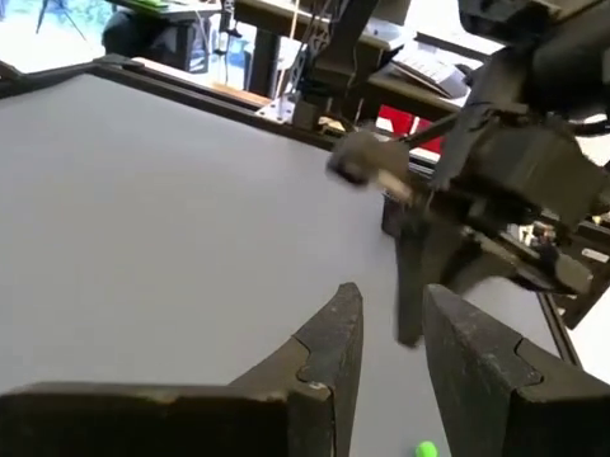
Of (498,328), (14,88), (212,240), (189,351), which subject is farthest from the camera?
(14,88)

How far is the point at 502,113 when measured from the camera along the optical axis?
9.23 inches

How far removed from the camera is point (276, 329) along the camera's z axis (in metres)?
0.34

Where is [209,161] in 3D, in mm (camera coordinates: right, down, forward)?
(-124, -87, 552)

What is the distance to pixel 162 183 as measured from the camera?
48.1 centimetres

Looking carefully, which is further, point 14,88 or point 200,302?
point 14,88

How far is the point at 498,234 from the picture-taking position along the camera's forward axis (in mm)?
233

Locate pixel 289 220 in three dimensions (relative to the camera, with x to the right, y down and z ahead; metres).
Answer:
(-0.017, -0.009, 0.478)

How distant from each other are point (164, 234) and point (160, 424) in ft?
1.28

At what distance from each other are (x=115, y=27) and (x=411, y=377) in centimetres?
255.5

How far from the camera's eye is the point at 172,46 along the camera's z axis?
2.21m

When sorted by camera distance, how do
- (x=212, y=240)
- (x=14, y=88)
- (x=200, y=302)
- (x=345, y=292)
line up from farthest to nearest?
(x=14, y=88) → (x=212, y=240) → (x=200, y=302) → (x=345, y=292)

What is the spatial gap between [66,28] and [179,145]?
3.58m

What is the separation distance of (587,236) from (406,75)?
60.0 centimetres

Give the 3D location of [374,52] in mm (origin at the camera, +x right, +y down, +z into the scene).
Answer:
(167, -421, 974)

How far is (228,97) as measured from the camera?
745mm

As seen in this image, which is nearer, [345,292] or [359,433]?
[345,292]

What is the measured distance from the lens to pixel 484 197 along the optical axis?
22.8 cm

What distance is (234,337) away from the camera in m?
0.32

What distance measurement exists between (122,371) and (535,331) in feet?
1.25

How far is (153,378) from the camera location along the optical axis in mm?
278

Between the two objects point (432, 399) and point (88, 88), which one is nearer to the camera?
point (432, 399)

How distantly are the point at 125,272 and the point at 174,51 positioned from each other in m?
2.16
